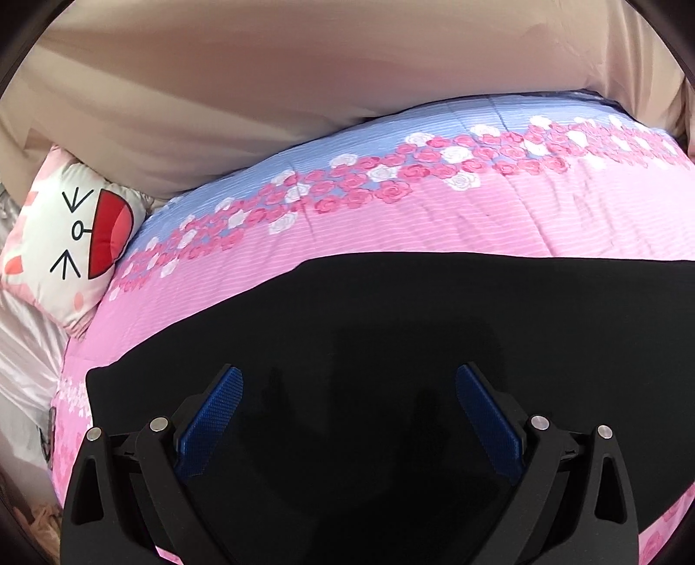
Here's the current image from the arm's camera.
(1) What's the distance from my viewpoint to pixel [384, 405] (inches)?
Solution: 4.7 inches.
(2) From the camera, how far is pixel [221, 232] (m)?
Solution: It's 0.313 metres away.
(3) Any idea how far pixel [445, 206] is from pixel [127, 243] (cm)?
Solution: Just about 63.1 centimetres.
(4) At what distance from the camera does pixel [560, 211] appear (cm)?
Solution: Maybe 17.0 centimetres.
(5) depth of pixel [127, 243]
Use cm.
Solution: 44.8 centimetres, roughly.
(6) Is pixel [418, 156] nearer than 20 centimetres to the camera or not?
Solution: No
